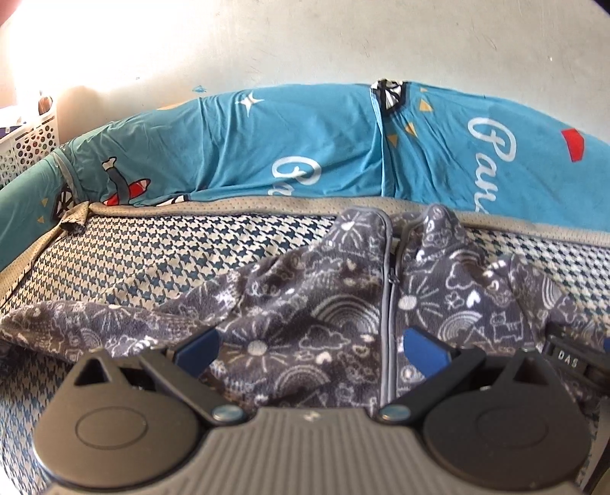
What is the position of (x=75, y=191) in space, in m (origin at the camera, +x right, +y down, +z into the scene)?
(-0.562, -0.170, 0.488)

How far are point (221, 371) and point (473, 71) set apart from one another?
1.773ft

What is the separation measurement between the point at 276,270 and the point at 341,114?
0.242 meters

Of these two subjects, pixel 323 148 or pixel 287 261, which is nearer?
pixel 287 261

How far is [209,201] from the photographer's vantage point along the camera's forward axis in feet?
1.408

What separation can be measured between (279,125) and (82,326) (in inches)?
14.52

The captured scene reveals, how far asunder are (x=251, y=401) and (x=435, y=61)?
51.8 cm

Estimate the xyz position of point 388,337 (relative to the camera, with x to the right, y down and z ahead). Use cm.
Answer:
(6.7, 6.5, 23.6)

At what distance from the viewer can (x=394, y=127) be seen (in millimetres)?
347

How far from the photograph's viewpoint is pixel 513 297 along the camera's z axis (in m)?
0.222

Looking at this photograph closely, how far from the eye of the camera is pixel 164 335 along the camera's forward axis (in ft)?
0.732

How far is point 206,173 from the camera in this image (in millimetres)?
436

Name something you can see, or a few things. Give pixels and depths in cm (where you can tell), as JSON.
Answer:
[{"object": "bed", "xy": [160, 248], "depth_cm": 37.1}, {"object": "grey fleece jacket", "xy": [343, 304], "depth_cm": 25.3}, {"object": "white perforated basket", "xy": [27, 140]}]

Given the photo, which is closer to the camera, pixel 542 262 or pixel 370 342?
pixel 370 342

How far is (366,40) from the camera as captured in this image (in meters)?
0.347

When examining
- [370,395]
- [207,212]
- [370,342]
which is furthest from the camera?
[207,212]

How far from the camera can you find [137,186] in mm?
475

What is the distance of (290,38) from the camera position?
36.4cm
